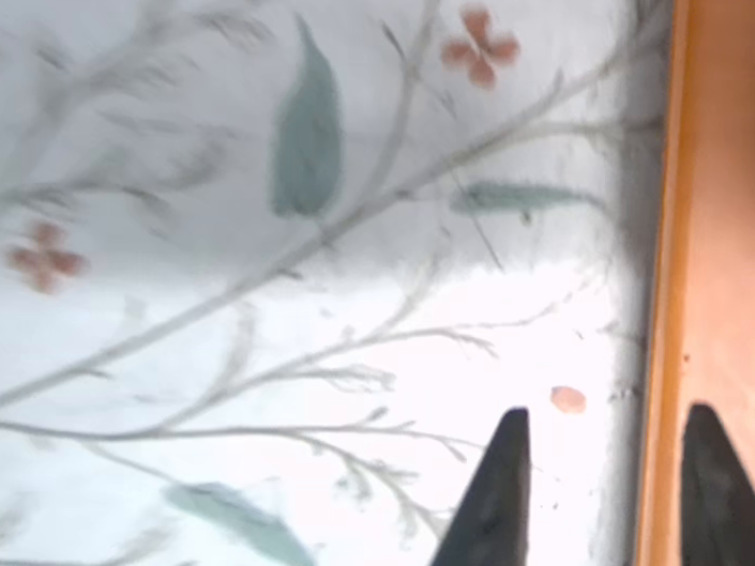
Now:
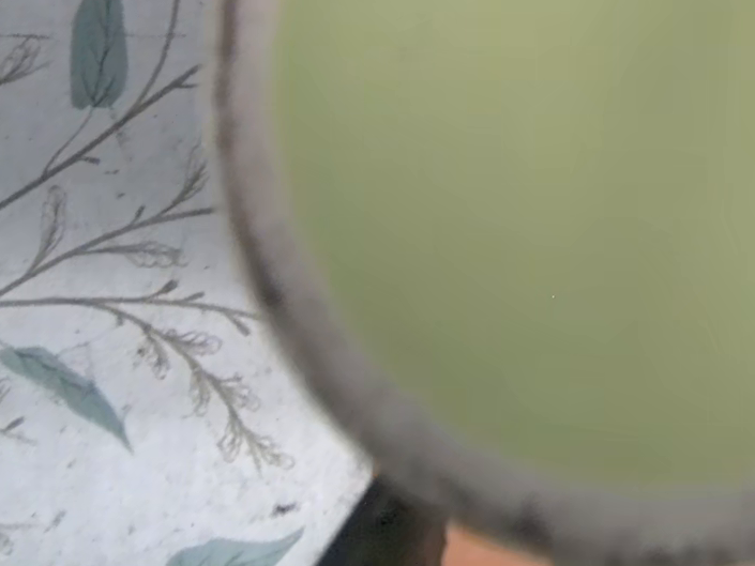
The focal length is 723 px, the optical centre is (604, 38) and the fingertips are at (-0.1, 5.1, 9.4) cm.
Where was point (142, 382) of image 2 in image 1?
[340, 516]
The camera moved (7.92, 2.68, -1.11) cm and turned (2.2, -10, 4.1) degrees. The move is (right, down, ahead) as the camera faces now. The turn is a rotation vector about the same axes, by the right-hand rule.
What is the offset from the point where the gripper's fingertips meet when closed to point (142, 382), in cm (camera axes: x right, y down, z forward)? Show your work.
Same point in image 1: (340, 516)
Lens distortion: small
With the camera's turn undone = (340, 516) rotated by (-2.2, 10, -4.1) degrees = (505, 548)
Shift in x = 505 − 142 = 363 px
Pixels from centre = 505 − 604 = -99 px
Depth = (focal length × move right − pixels from centre × move ahead) ÷ shift = (723 × 7.92 − (-99) × (-1.11)) ÷ 363 = (5726.16 − 109.89) ÷ 363 = 5616.27 ÷ 363 = 15.5 cm
Right of the camera ≈ -9.9 cm
Down from the camera ≈ 6.9 cm
From the fingertips = (right, down, depth) − fingertips = (-9.9, 6.9, 15.5) − (-0.1, 5.1, 9.4) = (-9.8, 1.8, 6.1) cm
Between the fingers? no
